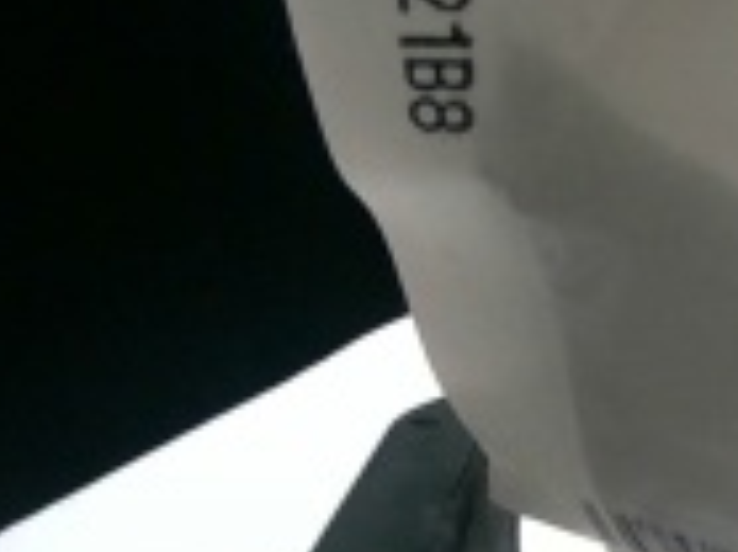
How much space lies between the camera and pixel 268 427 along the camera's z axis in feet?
1.562

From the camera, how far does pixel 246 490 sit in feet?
1.402

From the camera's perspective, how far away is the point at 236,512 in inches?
16.17

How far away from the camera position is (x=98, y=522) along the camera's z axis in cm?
42.7

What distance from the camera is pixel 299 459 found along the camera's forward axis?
44.4 cm
